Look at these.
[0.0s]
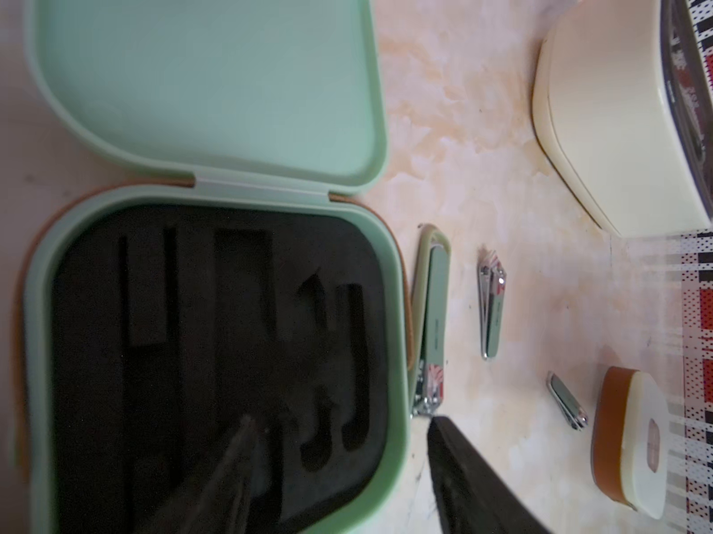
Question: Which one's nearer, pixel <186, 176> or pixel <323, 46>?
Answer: Pixel <186, 176>

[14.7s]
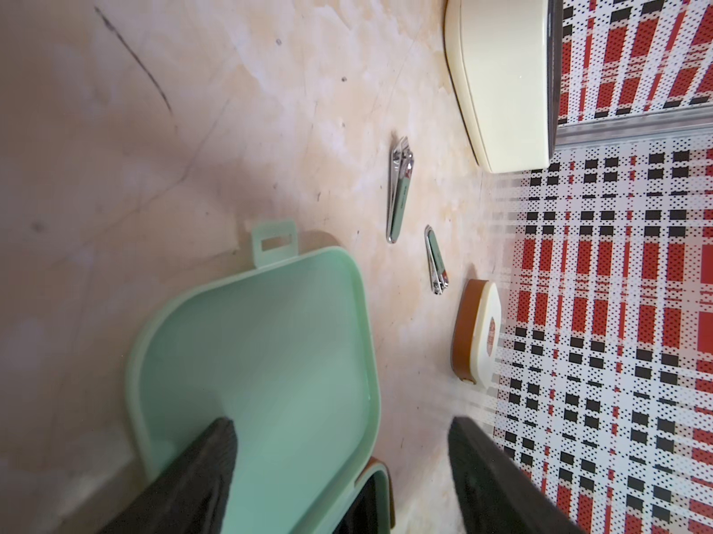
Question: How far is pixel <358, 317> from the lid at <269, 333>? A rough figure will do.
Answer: 60 millimetres

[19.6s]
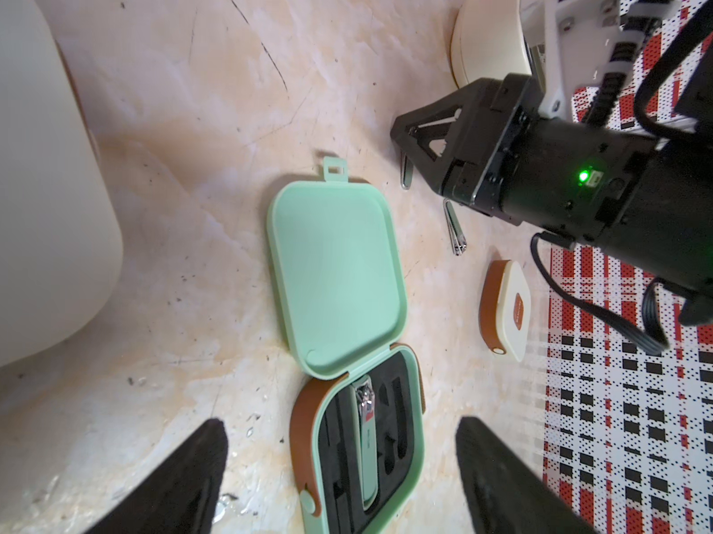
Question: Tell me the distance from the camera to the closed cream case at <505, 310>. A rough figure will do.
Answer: 368 millimetres

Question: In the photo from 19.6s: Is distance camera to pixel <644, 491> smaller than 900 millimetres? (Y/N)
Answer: Y

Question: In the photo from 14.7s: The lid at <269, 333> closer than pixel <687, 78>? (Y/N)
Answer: Y

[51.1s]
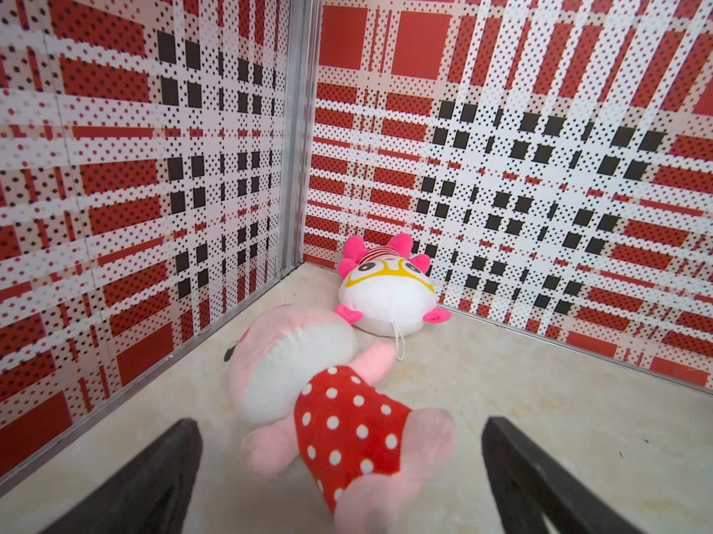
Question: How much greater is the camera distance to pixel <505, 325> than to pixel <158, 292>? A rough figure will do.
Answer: 205 millimetres

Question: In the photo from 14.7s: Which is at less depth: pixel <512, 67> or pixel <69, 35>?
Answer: Pixel <69, 35>

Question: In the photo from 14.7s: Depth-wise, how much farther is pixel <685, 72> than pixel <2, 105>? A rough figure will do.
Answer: 476 millimetres

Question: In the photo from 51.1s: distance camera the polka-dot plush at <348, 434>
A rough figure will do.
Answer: 194 millimetres

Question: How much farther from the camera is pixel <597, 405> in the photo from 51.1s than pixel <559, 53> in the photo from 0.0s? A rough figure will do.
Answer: 144 millimetres

